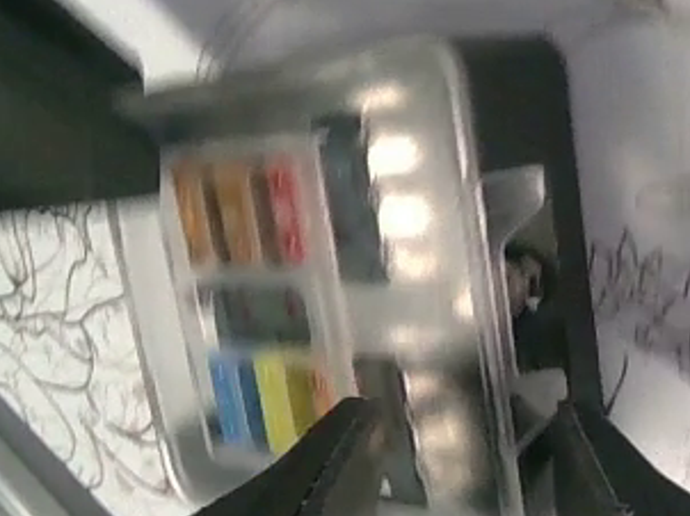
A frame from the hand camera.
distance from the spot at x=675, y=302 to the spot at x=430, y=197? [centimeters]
roughly 5.1 centimetres
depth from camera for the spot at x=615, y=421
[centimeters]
roughly 16.5 centimetres
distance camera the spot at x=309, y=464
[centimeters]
roughly 10.8 centimetres
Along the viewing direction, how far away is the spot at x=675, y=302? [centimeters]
roughly 15.2 centimetres
